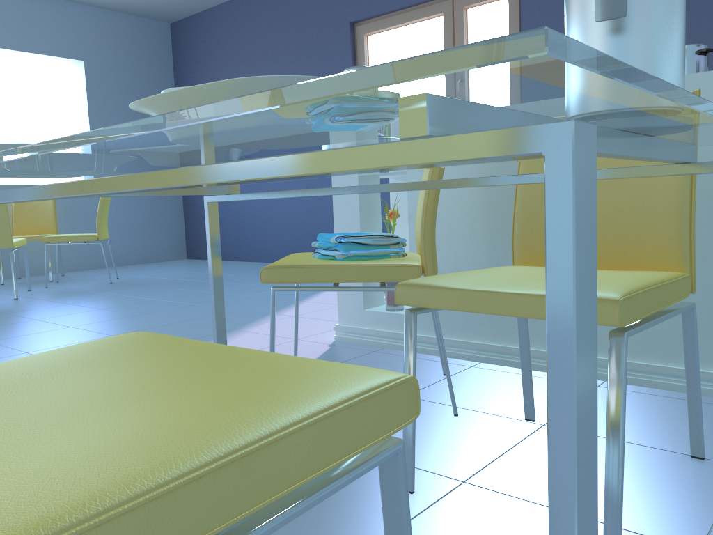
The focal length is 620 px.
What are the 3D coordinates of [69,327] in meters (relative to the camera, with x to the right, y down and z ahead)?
(-1.36, 0.28, 2.92)

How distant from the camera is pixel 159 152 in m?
0.63

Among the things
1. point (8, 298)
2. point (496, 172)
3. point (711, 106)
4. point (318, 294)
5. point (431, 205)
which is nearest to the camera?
point (711, 106)

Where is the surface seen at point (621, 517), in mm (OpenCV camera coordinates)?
(365, 345, 850)

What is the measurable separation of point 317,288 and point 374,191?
373 mm

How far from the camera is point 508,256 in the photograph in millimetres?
1879

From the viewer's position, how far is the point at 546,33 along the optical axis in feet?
0.87

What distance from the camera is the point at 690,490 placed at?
1069mm

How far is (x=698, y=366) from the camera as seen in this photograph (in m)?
1.15

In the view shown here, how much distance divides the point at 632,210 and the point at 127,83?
6.00m

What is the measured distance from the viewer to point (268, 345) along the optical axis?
2.34 metres

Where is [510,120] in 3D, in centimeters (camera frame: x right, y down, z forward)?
(11, -10, 43)

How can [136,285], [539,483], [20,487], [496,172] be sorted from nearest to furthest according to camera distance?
[20,487] < [539,483] < [496,172] < [136,285]

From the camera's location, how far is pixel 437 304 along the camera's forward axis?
3.33 ft

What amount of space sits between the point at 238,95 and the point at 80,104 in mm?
6242

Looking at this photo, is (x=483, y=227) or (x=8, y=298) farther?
(x=8, y=298)

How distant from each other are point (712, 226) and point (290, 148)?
1.29m

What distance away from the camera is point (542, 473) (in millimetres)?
1161

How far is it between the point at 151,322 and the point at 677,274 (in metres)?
2.45

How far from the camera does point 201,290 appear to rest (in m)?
4.04

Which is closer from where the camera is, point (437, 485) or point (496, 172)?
point (437, 485)

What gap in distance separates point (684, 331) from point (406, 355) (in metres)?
0.52
